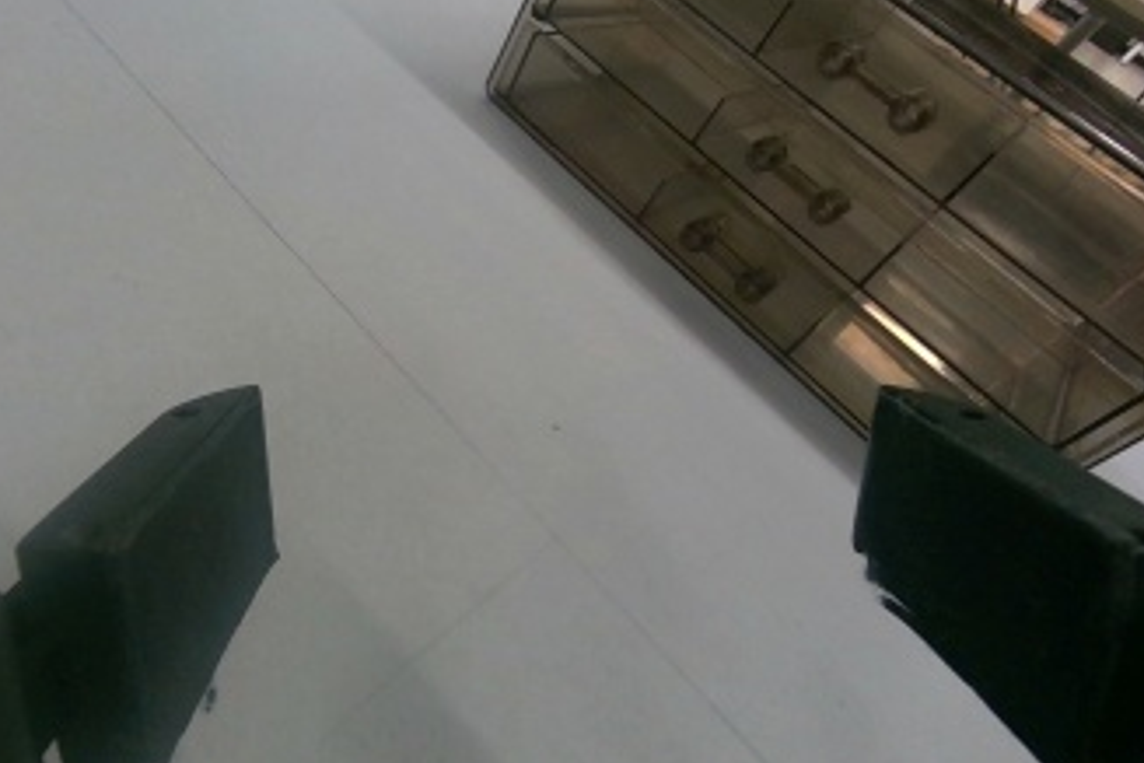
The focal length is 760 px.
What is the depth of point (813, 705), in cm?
17.9
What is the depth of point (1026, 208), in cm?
20.4
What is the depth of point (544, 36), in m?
0.27
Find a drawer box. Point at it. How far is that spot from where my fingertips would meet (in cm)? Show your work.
Where the fingertips would meet: pixel (555, 428), depth: about 11.2 cm
Drawer box: pixel (834, 194), depth: about 23.1 cm
Ahead = object depth - fingertip depth = 23.1 - 11.2 = 11.9 cm
Right of the fingertips: about 9.5 cm
Down from the fingertips: about -6.4 cm
Distance = sqrt(ahead^2 + right^2 + down^2) = sqrt(11.9^2 + 9.5^2 + (-6.4)^2) = 16.5 cm
